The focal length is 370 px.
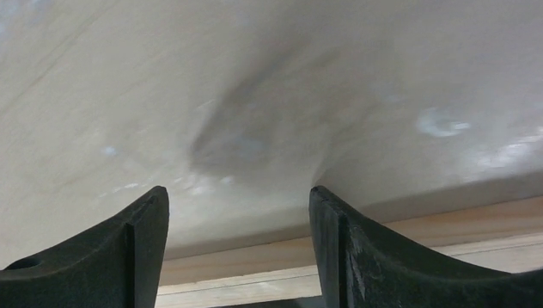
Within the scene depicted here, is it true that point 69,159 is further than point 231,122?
Yes

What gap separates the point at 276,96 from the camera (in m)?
0.139

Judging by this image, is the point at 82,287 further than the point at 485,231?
No

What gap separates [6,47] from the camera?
0.154m

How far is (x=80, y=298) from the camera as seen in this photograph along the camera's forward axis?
0.213 feet

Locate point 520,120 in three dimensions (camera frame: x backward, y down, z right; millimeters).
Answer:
(-126, -11, 80)

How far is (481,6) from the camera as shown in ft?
0.382

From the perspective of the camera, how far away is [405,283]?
0.063 m

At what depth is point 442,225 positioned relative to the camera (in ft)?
0.464

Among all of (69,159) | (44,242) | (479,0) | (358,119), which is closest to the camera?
(479,0)

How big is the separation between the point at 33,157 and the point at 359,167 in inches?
6.05

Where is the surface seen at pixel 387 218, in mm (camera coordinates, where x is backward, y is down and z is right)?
(-149, 25, 45)

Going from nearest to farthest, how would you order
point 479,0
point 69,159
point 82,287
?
point 82,287
point 479,0
point 69,159

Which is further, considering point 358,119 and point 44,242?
point 44,242

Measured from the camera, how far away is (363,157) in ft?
0.465

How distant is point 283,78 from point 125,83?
0.216 feet

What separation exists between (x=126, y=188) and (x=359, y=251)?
0.398 feet

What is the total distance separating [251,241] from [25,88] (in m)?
0.124

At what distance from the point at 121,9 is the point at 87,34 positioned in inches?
0.77

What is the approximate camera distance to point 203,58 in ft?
0.456

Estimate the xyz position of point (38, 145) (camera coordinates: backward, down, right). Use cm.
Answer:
(-17.2, -0.4, -11.3)

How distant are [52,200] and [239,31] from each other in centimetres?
13.2

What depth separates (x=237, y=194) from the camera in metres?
0.160
